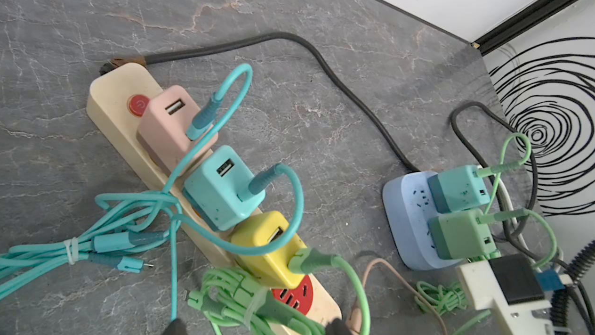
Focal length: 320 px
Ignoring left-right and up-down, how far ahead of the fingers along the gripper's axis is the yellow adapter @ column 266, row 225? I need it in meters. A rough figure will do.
~0.08 meters
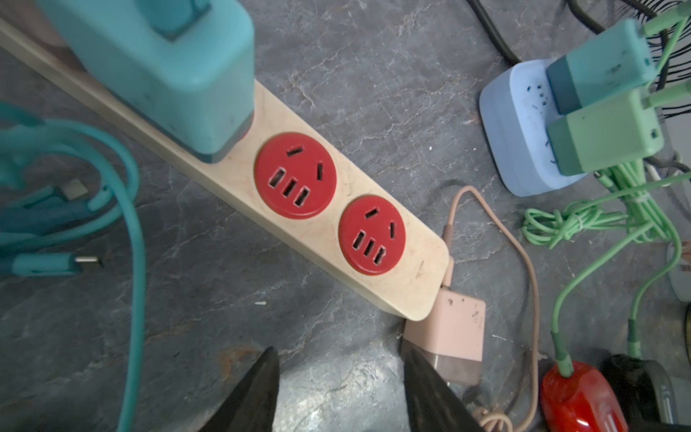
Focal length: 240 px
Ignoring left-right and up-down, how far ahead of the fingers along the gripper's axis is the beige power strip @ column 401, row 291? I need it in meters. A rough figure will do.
~0.03 meters
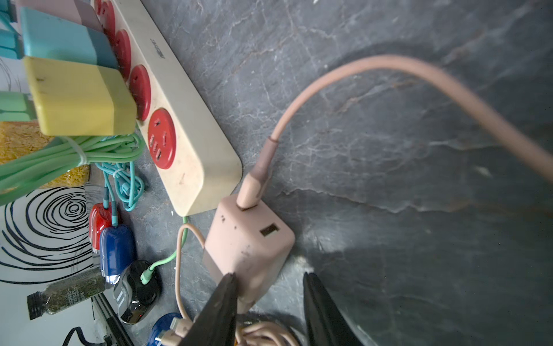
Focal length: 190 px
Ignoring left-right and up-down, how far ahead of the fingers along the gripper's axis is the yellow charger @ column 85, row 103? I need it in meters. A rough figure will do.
~0.05 meters
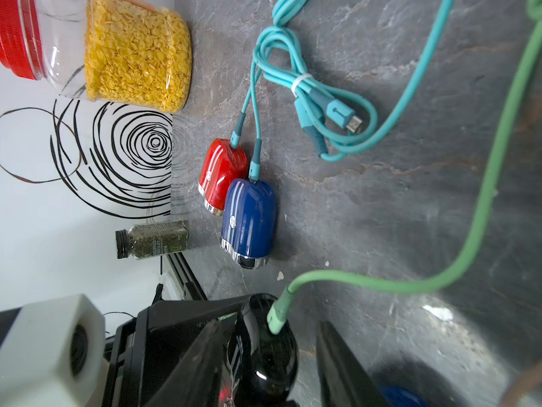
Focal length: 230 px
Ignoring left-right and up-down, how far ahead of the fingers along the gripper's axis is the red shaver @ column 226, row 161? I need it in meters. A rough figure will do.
~0.14 meters
